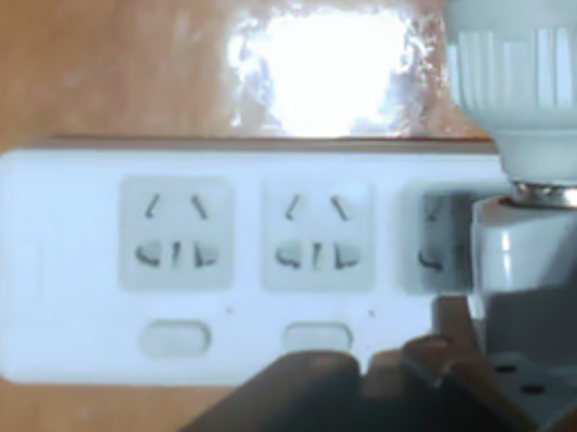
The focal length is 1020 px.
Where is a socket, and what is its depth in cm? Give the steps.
Location: (176, 212)
Edges: (121, 234), (232, 234)
Span in pixels = 232 − 121 = 111 px
True span ≈ 3.3 cm
Distance from the camera = focal length × true span / span in pixels = 1020 × 3.3 / 111 = 30.3 cm
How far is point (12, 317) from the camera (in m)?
0.307
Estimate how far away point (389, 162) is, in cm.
30.0
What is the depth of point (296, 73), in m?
0.331
